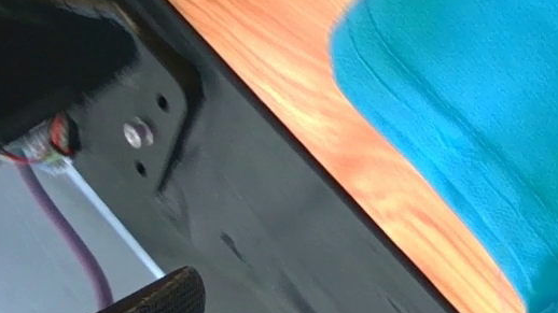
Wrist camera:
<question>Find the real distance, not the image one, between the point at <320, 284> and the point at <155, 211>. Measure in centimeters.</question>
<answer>9.1 cm</answer>
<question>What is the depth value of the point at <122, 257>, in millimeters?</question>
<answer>356 mm</answer>
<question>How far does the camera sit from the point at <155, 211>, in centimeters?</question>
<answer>31.4 cm</answer>
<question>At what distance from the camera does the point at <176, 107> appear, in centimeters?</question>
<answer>26.5 cm</answer>
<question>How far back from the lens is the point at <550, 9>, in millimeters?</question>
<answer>155 mm</answer>
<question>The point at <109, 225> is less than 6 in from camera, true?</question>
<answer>No</answer>
